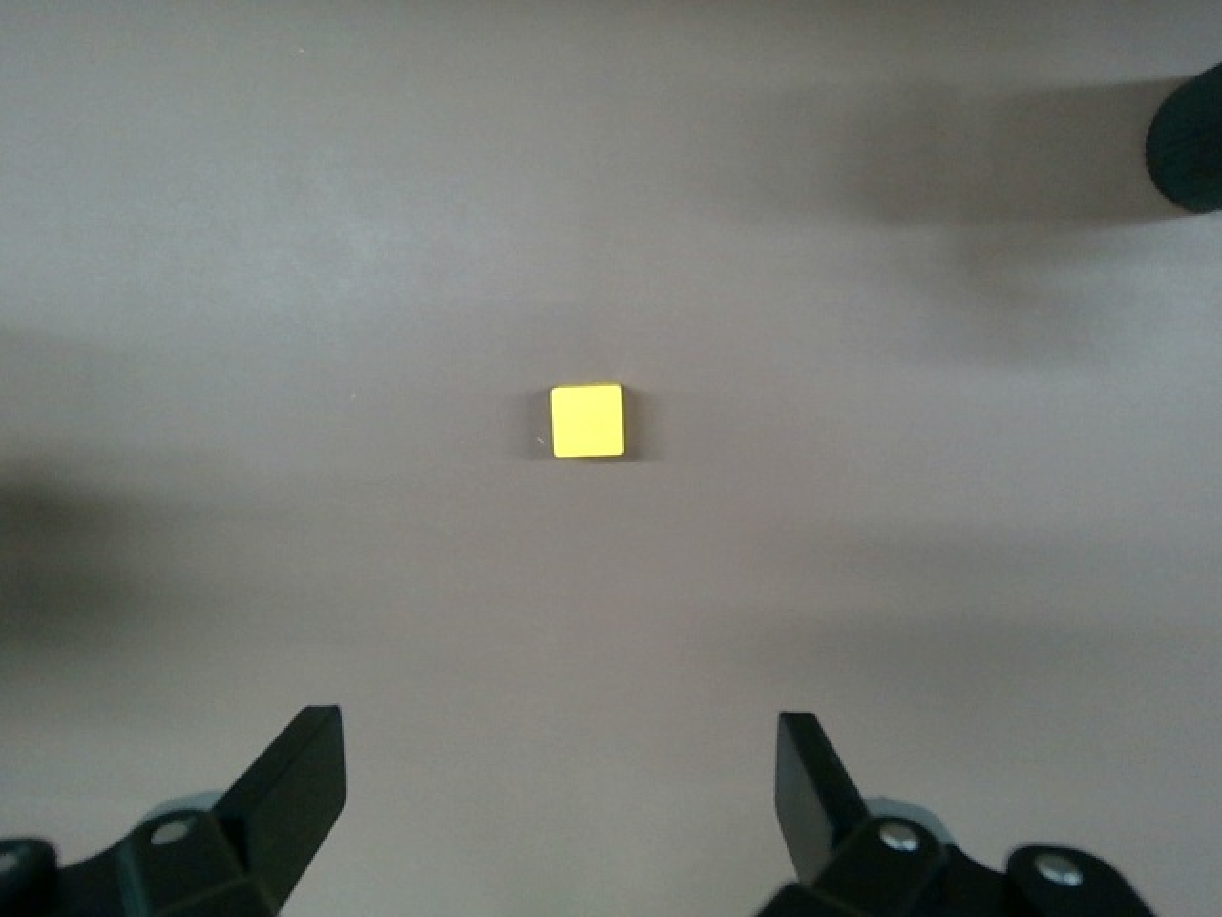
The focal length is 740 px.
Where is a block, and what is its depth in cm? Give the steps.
Position in the image: (587, 411)
Endpoints: (586, 384), (589, 457)
Size in the image = sqrt((589 - 586)**2 + (457 - 384)**2) = 73 px
True size ~ 5.1 cm
Depth = focal length * true size / size in the image = 740 * 5.1 / 73 = 51.7 cm
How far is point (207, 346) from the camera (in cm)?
57.7
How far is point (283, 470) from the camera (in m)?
0.589
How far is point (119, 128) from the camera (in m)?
0.556
